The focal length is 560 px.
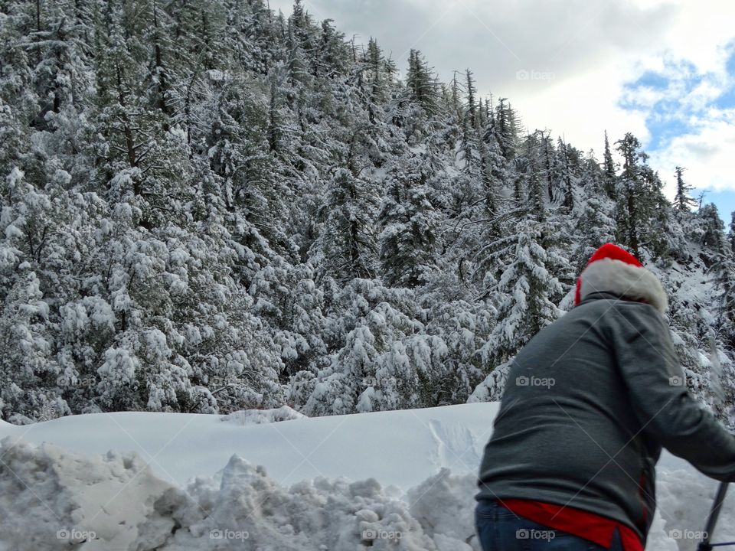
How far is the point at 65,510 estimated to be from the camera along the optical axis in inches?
140

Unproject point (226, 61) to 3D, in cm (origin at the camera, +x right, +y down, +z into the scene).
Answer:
(-1193, -1807, 4728)

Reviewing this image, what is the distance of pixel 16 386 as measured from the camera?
13.6 m

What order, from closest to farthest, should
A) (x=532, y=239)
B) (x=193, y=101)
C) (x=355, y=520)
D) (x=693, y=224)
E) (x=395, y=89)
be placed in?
(x=355, y=520) < (x=532, y=239) < (x=193, y=101) < (x=693, y=224) < (x=395, y=89)

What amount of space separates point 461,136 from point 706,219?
23951 millimetres

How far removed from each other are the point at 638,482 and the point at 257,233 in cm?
2383

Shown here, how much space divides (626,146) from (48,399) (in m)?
19.2

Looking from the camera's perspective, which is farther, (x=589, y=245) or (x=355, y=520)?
(x=589, y=245)

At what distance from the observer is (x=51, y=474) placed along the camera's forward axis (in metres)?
3.77

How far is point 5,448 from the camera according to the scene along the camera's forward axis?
3926 millimetres

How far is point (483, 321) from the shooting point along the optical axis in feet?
53.5

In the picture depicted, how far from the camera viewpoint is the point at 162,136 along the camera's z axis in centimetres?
2073

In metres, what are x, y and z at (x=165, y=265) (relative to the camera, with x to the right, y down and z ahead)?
(-5.83, -0.30, 16.17)

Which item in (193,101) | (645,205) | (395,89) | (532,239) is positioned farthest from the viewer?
(395,89)

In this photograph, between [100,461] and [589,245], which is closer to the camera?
[100,461]

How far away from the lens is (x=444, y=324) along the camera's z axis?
1661cm

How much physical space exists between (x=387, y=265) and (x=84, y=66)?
2306 cm

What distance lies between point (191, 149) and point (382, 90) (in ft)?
120

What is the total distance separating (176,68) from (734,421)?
42489mm

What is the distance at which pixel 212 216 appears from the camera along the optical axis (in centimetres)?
2000

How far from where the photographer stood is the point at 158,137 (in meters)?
20.3

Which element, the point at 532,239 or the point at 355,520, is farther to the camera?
the point at 532,239

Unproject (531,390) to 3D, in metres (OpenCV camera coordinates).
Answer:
(0.53, 0.37, 1.80)
